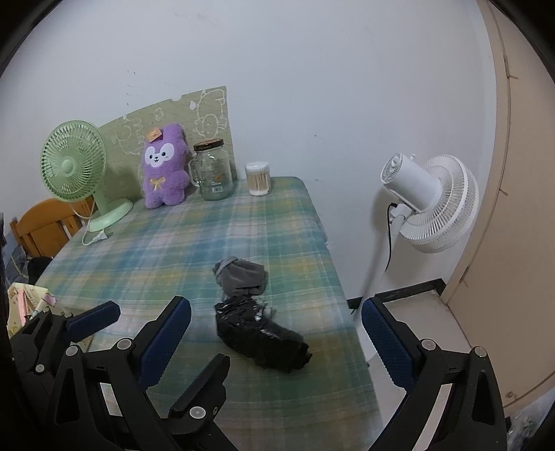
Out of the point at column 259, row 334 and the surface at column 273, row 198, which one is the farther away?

The surface at column 273, row 198.

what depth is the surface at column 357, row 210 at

675 millimetres.

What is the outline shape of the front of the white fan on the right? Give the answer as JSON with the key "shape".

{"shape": "round"}

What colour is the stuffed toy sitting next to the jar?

Purple

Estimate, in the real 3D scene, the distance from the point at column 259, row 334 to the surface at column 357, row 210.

607 millimetres.

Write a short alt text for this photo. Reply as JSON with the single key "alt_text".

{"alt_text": "A robot's view of a table against a wall, with several objects on it and black gripper parts in the foreground."}

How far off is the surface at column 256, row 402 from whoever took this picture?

148 millimetres.

